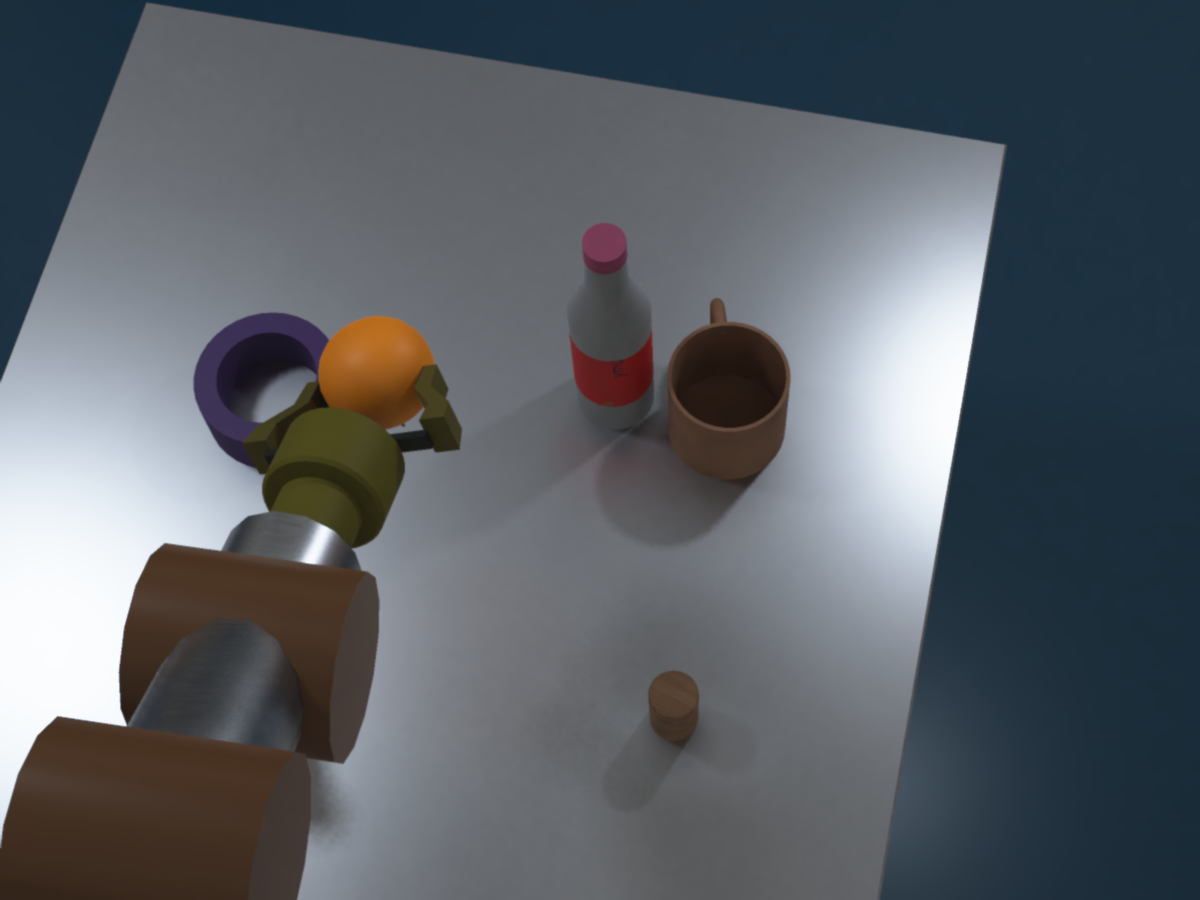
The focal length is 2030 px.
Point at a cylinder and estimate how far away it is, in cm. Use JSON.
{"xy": [673, 705], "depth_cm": 140.3}
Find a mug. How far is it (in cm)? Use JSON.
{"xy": [727, 395], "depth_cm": 155.7}
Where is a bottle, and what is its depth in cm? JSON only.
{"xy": [610, 334], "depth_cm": 141.9}
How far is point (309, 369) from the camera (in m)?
1.585
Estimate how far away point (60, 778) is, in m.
0.904
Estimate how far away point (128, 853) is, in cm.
89.0
